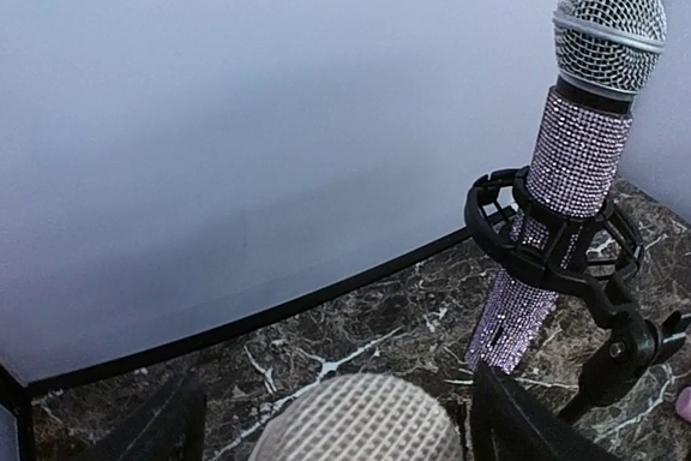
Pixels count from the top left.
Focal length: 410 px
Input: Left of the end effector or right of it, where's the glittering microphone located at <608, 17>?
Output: right
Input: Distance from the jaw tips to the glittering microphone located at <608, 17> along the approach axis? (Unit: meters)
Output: 0.072 m
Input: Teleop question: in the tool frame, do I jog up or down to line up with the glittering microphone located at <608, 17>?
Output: up
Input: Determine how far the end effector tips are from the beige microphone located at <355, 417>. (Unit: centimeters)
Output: 2.3 cm
